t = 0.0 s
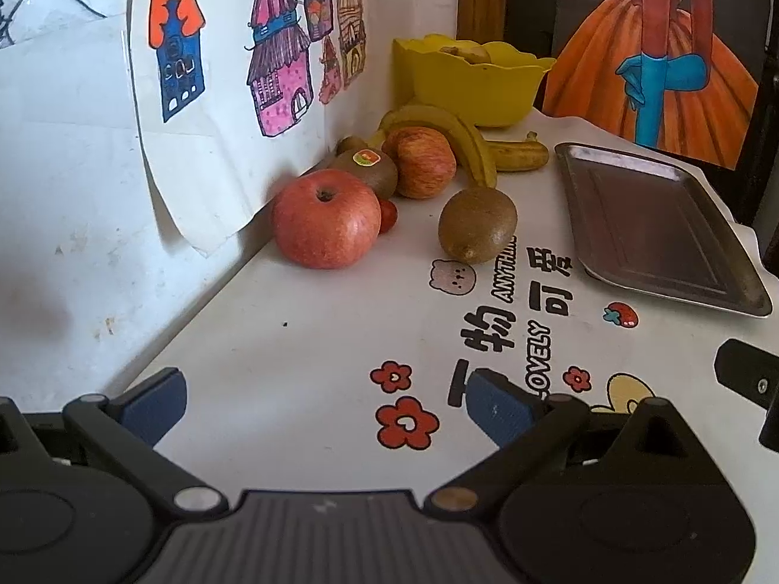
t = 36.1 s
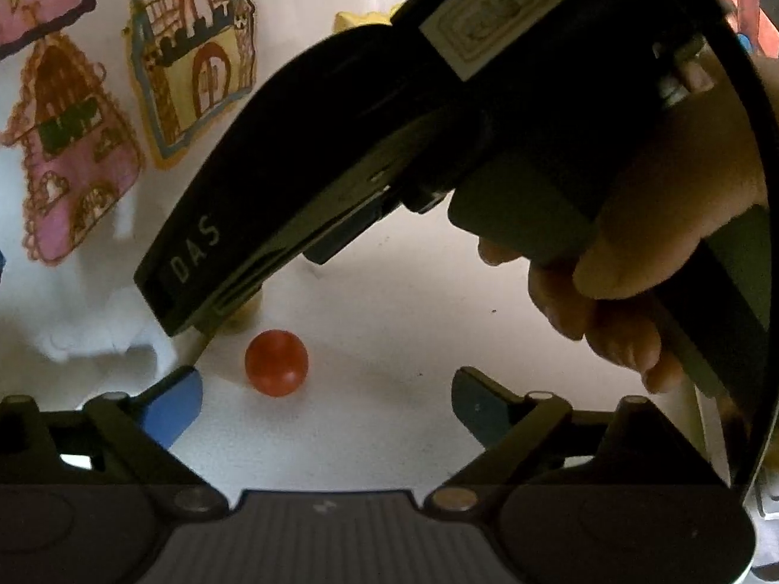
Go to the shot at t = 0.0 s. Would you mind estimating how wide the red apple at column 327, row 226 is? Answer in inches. I'd say 2.9 in.
